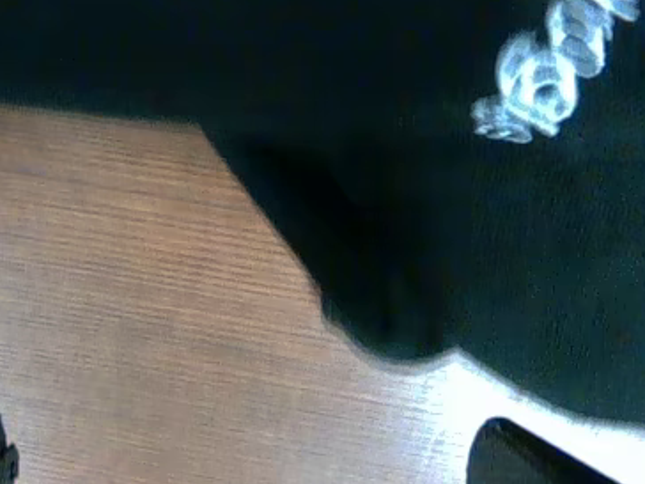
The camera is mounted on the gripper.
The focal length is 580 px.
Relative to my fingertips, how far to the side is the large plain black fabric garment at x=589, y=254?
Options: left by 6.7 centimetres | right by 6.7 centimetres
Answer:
right by 6.7 centimetres
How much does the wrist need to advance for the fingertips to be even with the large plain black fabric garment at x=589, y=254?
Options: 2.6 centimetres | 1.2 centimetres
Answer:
2.6 centimetres
